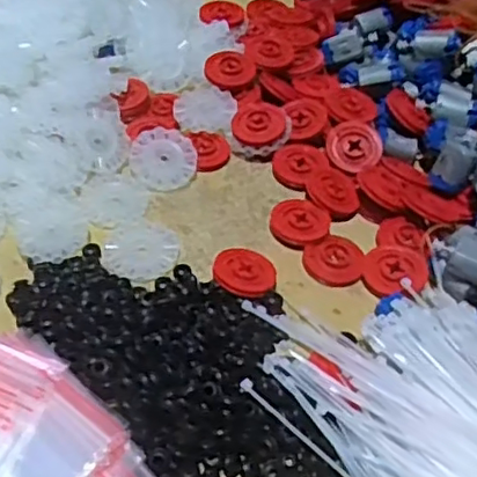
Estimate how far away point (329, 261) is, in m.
0.371
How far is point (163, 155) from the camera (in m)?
0.419
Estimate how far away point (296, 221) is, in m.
0.383
